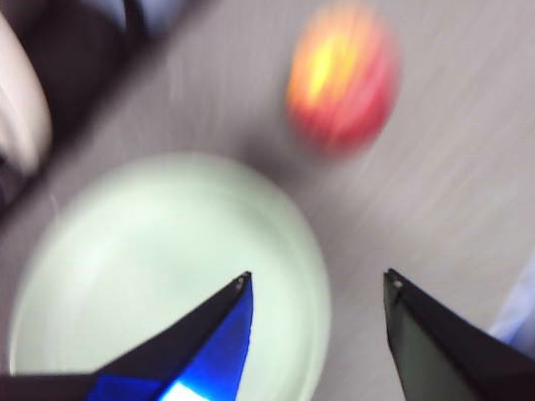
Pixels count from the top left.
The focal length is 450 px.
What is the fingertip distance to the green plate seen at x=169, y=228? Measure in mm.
223 mm.
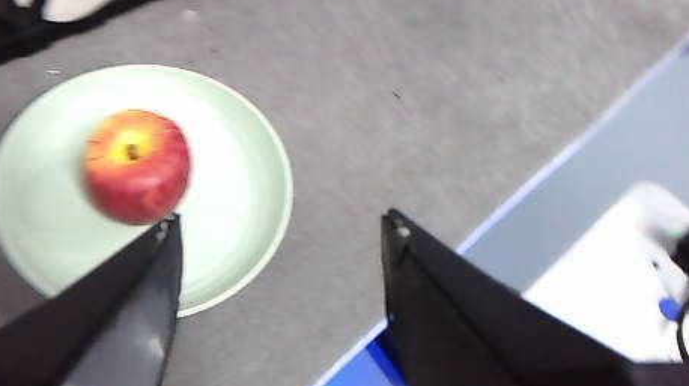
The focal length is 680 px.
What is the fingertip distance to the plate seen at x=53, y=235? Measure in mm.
356 mm.
